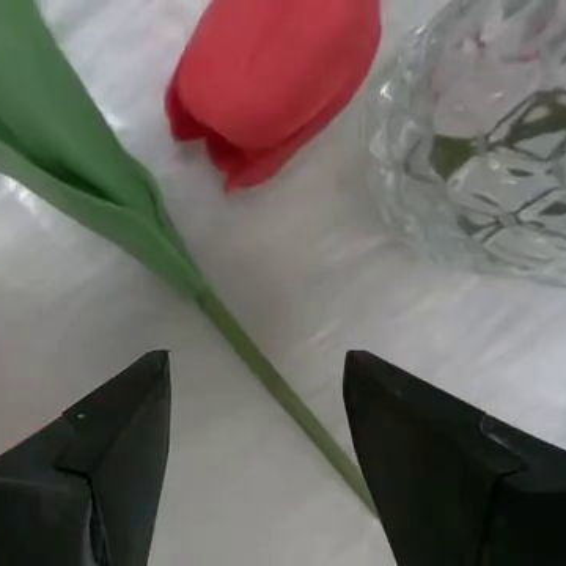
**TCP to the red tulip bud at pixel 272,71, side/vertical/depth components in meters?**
Right: 0.000 m, up: 0.060 m, back: 0.002 m.

